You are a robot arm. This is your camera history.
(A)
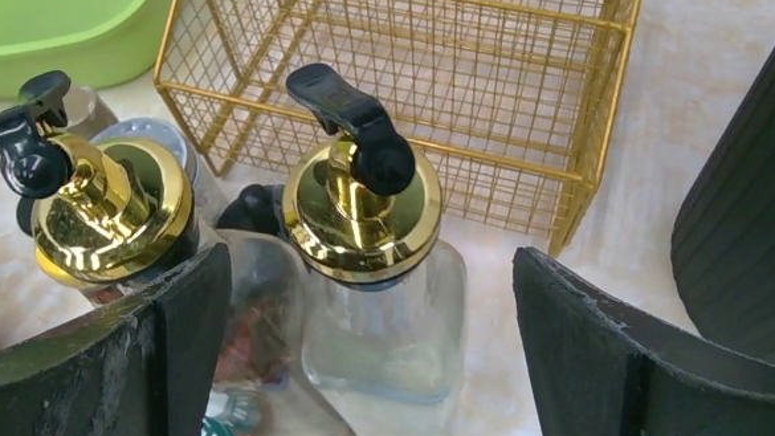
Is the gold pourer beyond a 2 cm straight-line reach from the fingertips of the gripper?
yes
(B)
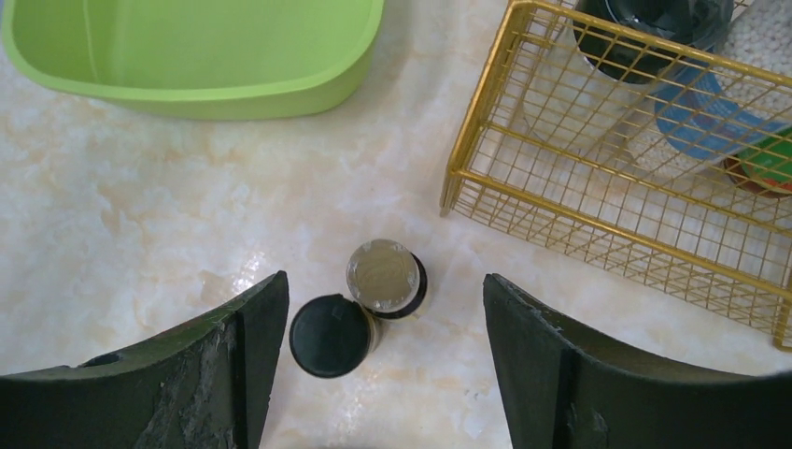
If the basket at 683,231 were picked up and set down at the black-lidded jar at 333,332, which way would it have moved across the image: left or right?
left
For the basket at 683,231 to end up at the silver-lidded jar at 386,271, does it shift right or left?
left
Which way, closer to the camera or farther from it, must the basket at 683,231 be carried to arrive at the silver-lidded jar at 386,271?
closer
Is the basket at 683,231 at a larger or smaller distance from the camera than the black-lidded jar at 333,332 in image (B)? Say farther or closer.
farther
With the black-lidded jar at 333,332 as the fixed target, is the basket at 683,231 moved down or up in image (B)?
down
